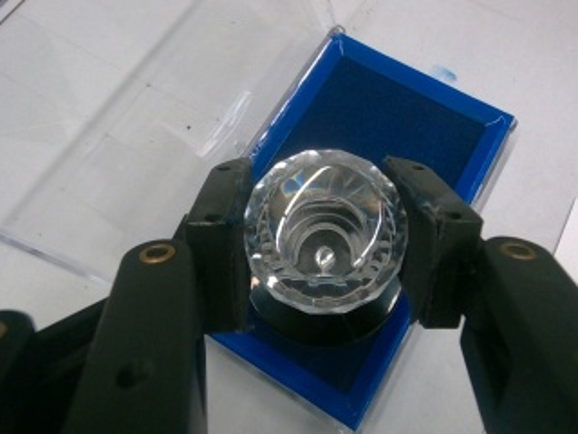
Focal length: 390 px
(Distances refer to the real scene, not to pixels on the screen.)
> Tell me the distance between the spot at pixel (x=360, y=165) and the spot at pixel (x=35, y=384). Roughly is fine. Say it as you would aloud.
seventy-eight millimetres
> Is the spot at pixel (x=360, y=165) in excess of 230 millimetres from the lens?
no
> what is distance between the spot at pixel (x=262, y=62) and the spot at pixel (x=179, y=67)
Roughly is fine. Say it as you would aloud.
thirty-nine millimetres
